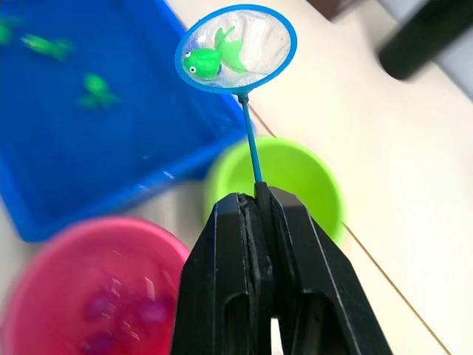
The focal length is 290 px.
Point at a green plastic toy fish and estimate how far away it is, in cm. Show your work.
Position in the image: (202, 62)
Edge pixels: (183, 61), (241, 48)
Size in the image = √((241 - 183)² + (61 - 48)²) = 59 px
Real size ≈ 3.7 cm
Depth = focal length × real size / size in the image = 290 × 3.7 / 59 = 18.2 cm
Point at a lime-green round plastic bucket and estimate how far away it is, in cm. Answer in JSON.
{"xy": [291, 169], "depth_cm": 27.0}
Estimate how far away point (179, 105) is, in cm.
31.1
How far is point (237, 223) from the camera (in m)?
0.07
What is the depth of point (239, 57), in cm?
18.2
